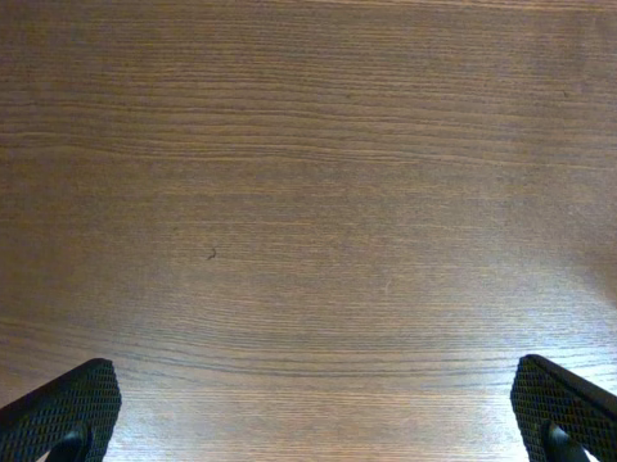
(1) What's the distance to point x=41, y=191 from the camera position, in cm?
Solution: 30.2 cm.
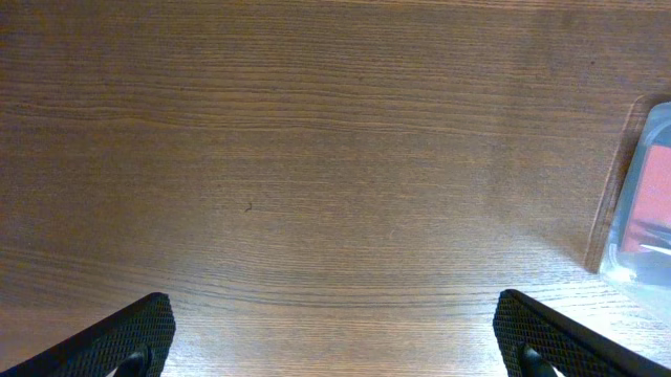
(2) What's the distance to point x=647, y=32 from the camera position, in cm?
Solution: 28.3 cm.
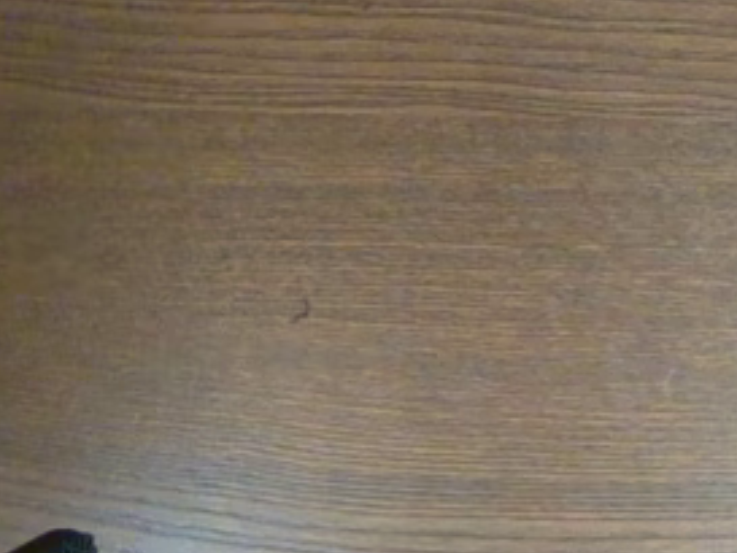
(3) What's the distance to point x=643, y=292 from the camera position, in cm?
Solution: 29.2 cm.
